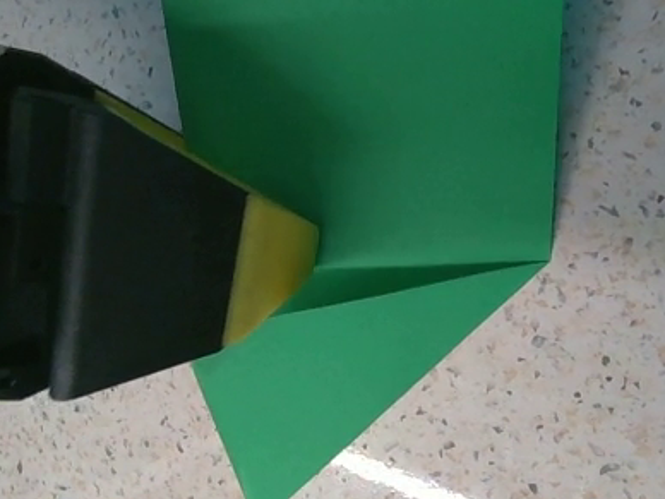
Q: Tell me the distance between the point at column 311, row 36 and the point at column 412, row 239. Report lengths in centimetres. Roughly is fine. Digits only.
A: 6
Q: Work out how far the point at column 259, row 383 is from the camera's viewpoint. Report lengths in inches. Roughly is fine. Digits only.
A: 8
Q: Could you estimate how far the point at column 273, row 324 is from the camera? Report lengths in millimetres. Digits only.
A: 192
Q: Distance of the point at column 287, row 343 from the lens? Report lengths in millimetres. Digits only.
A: 193
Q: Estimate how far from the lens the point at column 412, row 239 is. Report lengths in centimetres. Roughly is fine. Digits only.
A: 18
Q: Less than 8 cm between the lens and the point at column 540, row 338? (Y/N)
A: N.
